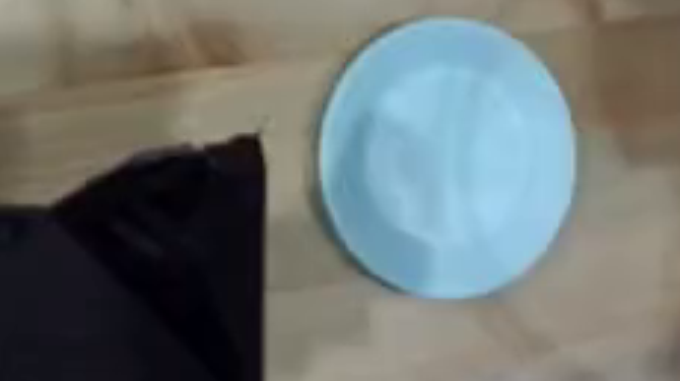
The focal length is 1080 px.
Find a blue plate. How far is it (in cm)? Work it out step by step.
Position in the image: (447, 137)
Edges: (447, 19), (447, 296)
Size in the image = 296 - 19 = 277 px
True size ≈ 11.3 cm
Distance from the camera = focal length * true size / size in the image = 1080 * 11.3 / 277 = 44.1 cm
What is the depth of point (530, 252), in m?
0.447
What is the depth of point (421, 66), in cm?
44.1
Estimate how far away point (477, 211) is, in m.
0.445
